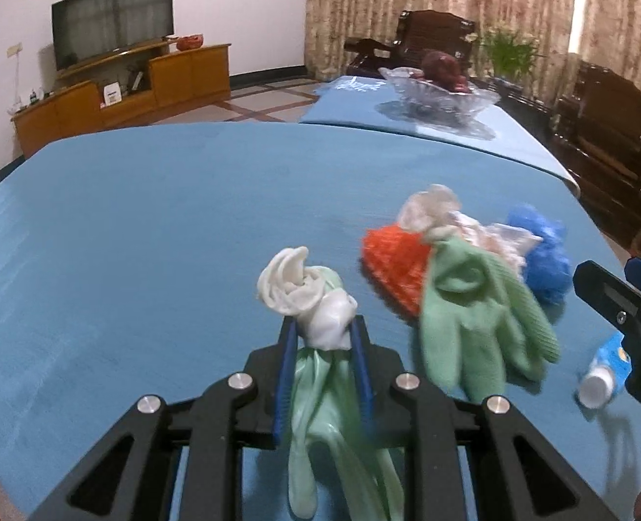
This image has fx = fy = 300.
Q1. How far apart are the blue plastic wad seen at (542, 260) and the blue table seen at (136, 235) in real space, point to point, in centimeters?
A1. 36.6 centimetres

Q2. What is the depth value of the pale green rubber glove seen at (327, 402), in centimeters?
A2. 11.1 centimetres

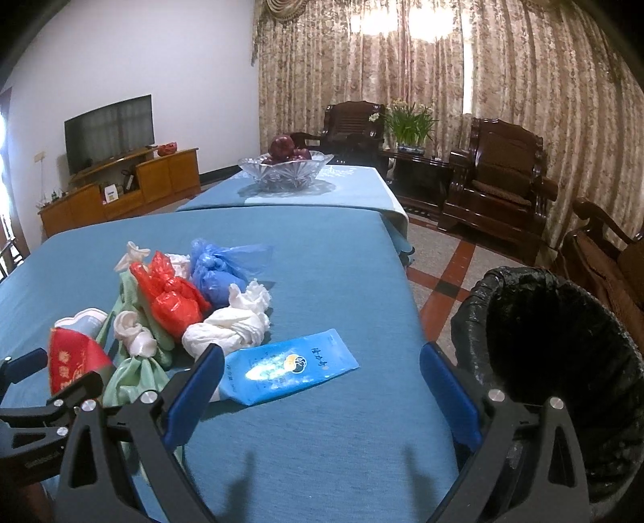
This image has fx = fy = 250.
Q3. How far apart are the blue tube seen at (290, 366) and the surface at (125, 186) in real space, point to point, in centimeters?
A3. 319.0 centimetres

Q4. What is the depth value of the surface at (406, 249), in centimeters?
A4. 53.0 centimetres

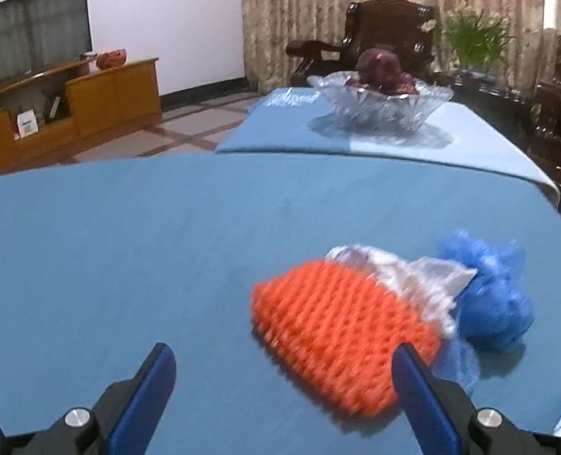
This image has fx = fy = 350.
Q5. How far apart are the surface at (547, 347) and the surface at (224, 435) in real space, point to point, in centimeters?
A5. 23.5 centimetres

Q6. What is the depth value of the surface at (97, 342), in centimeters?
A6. 22.0 centimetres

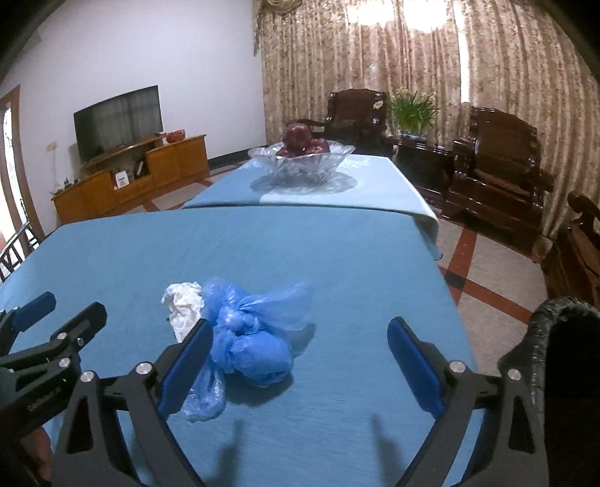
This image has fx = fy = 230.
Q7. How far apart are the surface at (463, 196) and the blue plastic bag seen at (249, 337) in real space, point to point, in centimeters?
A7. 173.5 centimetres

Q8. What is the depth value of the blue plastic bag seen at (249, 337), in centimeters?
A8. 14.9 centimetres

